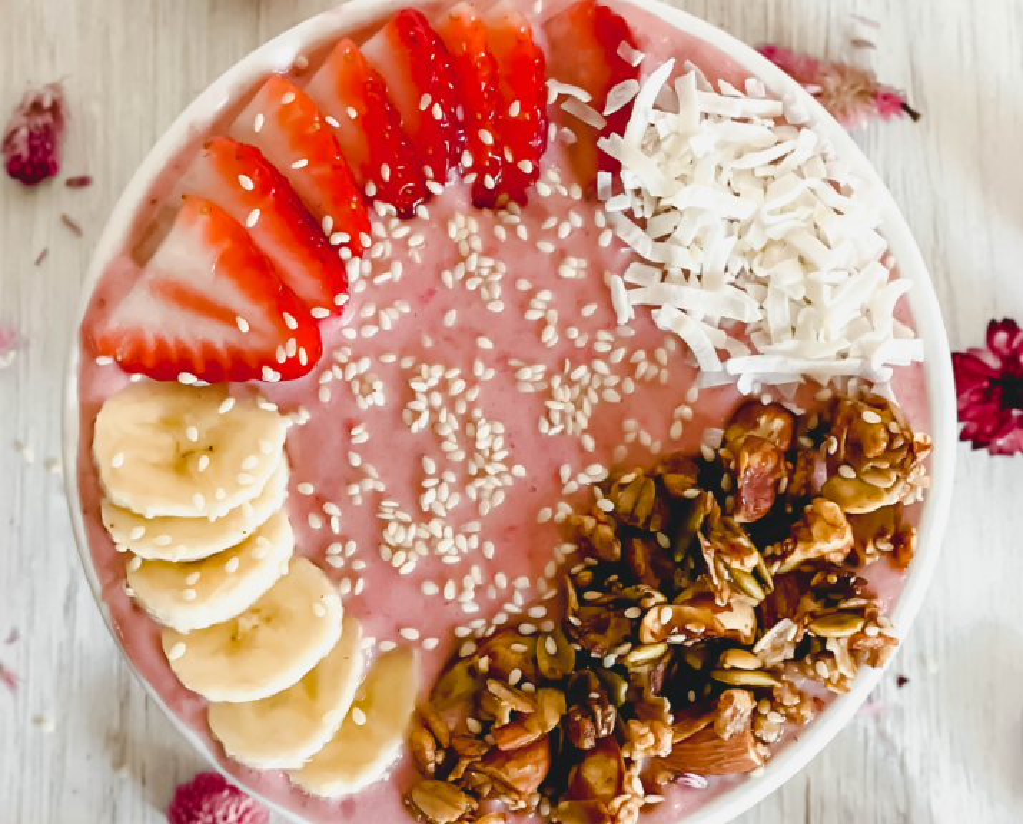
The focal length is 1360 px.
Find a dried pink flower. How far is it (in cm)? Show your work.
Location: (842, 87)
Edge pixels: (759, 49), (916, 119)
Span in pixels = √((916 - 759)² + (119 - 49)²) = 172 px
Actual span ≈ 3.6 cm
Depth = focal length · actual span / span in pixels = 1360 · 3.6 / 172 = 28.5 cm
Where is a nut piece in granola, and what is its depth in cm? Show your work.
Location: (873, 455)
Edge pixels: (864, 398), (882, 505)
Span in pixels = √((882 - 864)² + (505 - 398)²) = 109 px
Actual span ≈ 1.8 cm
Depth = focal length · actual span / span in pixels = 1360 · 1.8 / 109 = 22.5 cm
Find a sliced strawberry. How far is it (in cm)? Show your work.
Location: (209, 309)
Edge pixels: (126, 295), (318, 329)
Span in pixels = √((318 - 126)² + (329 - 295)²) = 195 px
Actual span ≈ 3.3 cm
Depth = focal length · actual span / span in pixels = 1360 · 3.3 / 195 = 23.0 cm
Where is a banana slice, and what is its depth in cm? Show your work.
Location: (185, 449)
Edge pixels: (93, 448), (281, 451)
Span in pixels = √((281 - 93)² + (451 - 448)²) = 188 px
Actual span ≈ 3.2 cm
Depth = focal length · actual span / span in pixels = 1360 · 3.2 / 188 = 23.1 cm
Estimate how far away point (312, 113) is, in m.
0.229
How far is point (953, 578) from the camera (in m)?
0.282
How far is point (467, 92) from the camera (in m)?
0.236
